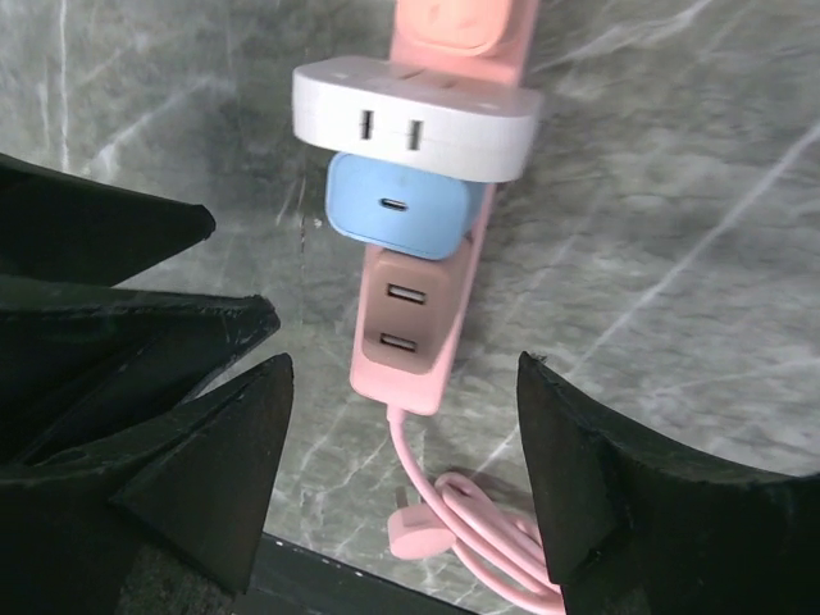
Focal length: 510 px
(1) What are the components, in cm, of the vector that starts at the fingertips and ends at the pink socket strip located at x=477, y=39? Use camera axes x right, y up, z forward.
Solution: (1.9, 8.4, -2.6)
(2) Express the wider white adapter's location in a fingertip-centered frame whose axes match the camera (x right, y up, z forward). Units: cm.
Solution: (1.4, 6.0, -3.0)
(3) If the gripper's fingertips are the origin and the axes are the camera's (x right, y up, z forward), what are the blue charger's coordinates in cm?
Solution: (0.1, 4.6, -0.2)
